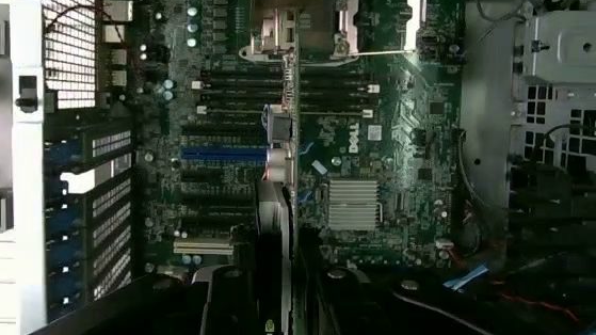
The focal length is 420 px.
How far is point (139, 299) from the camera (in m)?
0.094
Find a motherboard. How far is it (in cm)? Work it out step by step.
Position in the image: (369, 82)
Edges: (115, 99), (460, 91)
Size in pixels = √((460 - 115)² + (99 - 91)²) = 345 px
Actual size ≈ 29.7 cm
Distance = focal length × actual size / size in pixels = 420 × 29.7 / 345 = 36.2 cm
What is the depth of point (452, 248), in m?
0.364
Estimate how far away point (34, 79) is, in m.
0.219
